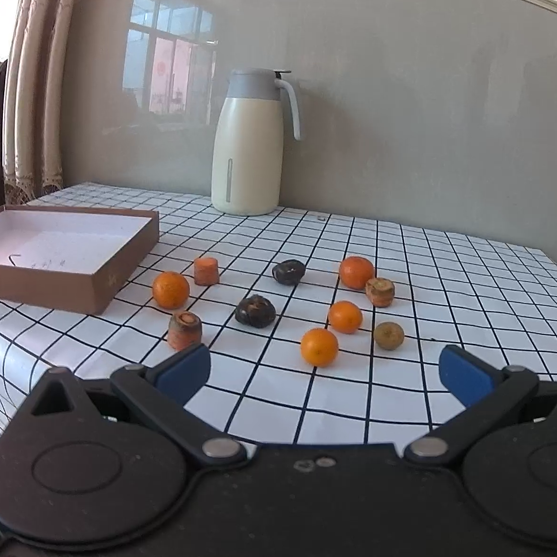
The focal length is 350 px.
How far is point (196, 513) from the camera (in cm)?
3.9
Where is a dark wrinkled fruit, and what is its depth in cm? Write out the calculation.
Pixel: (254, 312)
Edges: (237, 305), (275, 317)
Size in pixels = √((275 - 237)² + (317 - 305)²) = 40 px
Actual size ≈ 3.8 cm
Distance = focal length × actual size / size in pixels = 350 × 3.8 / 40 = 33.2 cm
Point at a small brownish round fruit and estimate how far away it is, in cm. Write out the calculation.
Pixel: (388, 335)
Edges: (373, 336), (404, 336)
Size in pixels = 404 - 373 = 31 px
Actual size ≈ 2.8 cm
Distance = focal length × actual size / size in pixels = 350 × 2.8 / 31 = 31.6 cm
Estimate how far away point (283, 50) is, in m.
0.615
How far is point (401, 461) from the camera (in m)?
0.054
